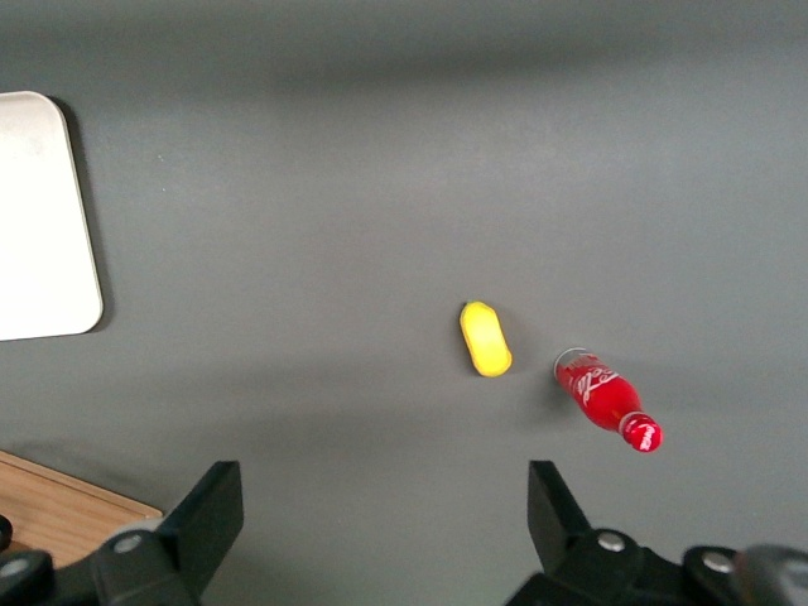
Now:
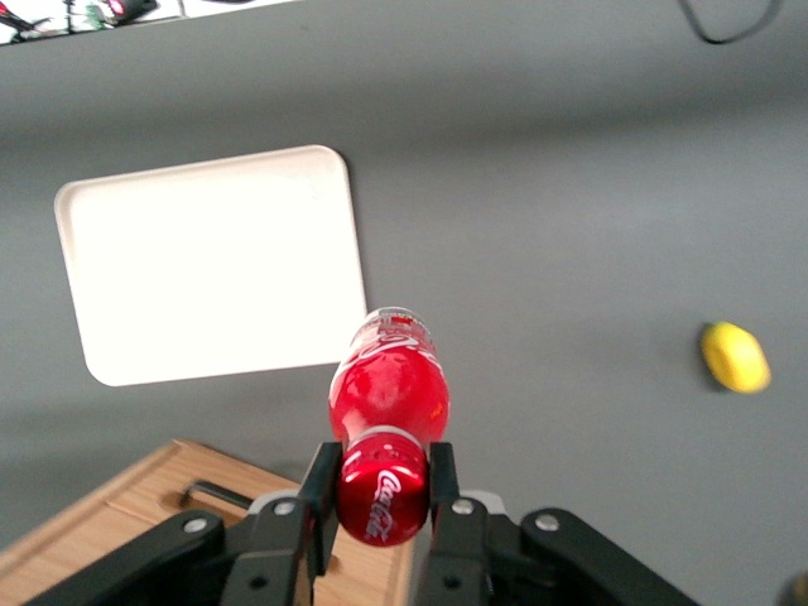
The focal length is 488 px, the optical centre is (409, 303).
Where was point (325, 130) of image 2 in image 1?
[42, 76]
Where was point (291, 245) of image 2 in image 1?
[14, 205]
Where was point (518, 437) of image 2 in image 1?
[270, 417]
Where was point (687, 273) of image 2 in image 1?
[442, 245]
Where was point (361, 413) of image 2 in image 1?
moved
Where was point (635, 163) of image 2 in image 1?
[384, 124]
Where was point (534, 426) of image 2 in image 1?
[287, 405]
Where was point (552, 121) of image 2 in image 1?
[293, 75]
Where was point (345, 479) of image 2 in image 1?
moved
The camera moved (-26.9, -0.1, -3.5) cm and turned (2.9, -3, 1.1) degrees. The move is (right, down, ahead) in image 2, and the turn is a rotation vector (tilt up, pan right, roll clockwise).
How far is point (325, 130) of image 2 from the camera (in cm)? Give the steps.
Match in image 1: (42, 76)
Lens distortion: small
Corrected for the turn = (42, 76) rotated by (-2.9, 3, -1.1) degrees = (84, 119)
Disparity in x = 84 - 325 = -241 px
Pixels from centre = 84 - 409 = -325 px
Depth = (focal length * move right - pixels from centre * move ahead) / disparity = (488 * (-26.9) - (-325) * (-3.5)) / (-241) = (-13127.2 - 1137.5) / (-241) = -14264.7 / (-241) = 59.2 cm
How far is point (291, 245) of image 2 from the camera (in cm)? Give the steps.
Match in image 1: (14, 205)
Lens distortion: small
Corrected for the turn = (14, 205) rotated by (-2.9, 3, -1.1) degrees = (56, 241)
Disparity in x = 56 - 291 = -235 px
Pixels from centre = 56 - 409 = -353 px
Depth = (focal length * move right - pixels from centre * move ahead) / disparity = (488 * (-26.9) - (-353) * (-3.5)) / (-235) = (-13127.2 - 1235.5) / (-235) = -14362.7 / (-235) = 61.1 cm
